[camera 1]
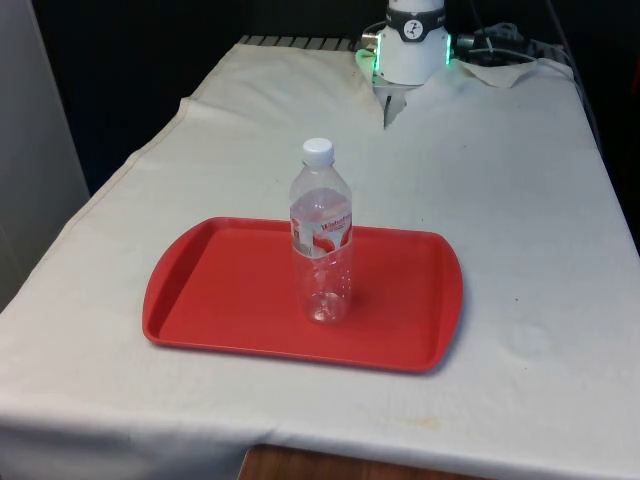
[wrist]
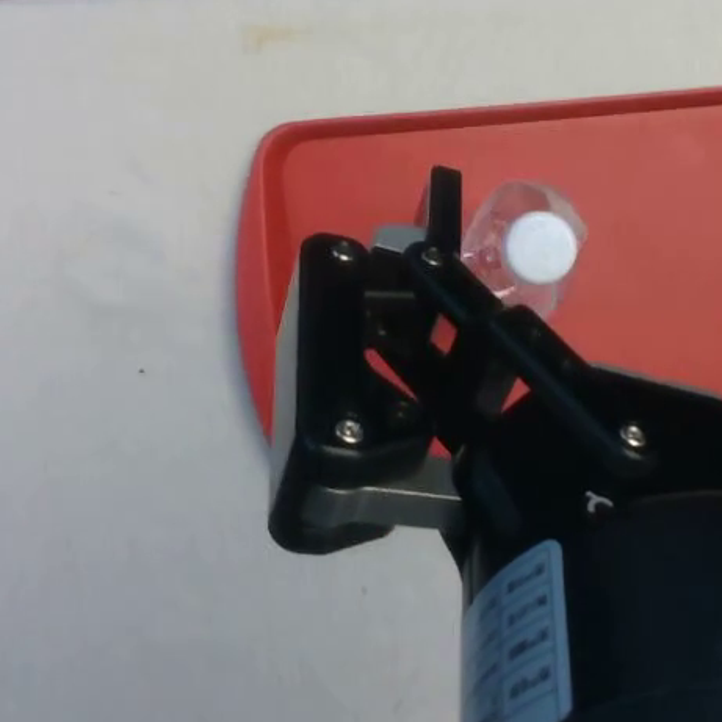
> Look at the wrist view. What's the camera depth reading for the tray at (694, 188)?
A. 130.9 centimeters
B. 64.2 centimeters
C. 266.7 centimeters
B
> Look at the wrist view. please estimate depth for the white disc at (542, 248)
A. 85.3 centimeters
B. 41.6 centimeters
B
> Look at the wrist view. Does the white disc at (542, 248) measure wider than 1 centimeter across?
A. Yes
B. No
A
